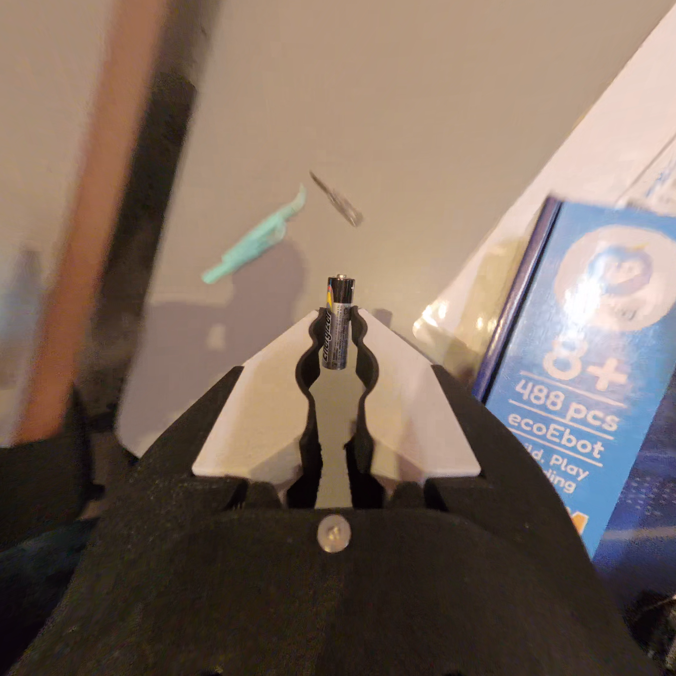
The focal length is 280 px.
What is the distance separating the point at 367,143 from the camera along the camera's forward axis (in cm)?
22.3

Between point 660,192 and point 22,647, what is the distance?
575mm

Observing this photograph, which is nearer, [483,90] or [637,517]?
[637,517]

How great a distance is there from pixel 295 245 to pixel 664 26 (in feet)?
0.85

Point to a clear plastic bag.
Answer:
[456,332]

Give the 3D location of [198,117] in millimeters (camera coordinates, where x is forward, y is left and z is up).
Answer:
(282, 139, 220)

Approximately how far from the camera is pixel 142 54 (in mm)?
232

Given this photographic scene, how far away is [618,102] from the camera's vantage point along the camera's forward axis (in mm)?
169

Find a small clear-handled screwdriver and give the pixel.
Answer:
(336, 199)

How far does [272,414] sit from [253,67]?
33.0cm

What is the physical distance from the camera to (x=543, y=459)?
0.13 metres

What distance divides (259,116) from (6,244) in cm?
25.6

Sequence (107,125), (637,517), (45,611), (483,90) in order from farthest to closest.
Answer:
(45,611) > (107,125) > (483,90) > (637,517)

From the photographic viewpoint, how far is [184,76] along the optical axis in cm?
28.8

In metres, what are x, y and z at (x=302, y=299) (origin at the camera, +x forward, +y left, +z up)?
(0.242, 0.030, 0.033)

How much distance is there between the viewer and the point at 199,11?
28.3cm

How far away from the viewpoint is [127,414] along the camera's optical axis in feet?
1.03

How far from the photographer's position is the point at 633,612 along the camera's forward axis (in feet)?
0.39

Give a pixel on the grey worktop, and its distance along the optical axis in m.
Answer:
[402,110], 0.214 m

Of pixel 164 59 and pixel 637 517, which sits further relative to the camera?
pixel 164 59

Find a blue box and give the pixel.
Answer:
(585, 365)
